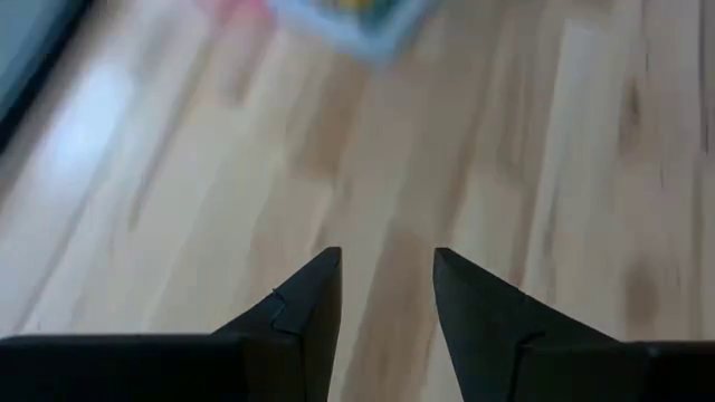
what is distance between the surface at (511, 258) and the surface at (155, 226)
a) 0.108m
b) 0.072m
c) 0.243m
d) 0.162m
c
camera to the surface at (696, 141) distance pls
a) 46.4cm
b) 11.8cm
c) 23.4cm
c
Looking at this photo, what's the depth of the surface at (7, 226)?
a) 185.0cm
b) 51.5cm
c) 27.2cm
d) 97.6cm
c
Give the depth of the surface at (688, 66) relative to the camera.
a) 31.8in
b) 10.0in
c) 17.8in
b
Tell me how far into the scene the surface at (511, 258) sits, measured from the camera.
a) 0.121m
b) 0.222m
b
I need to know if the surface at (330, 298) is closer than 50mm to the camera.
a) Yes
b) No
b
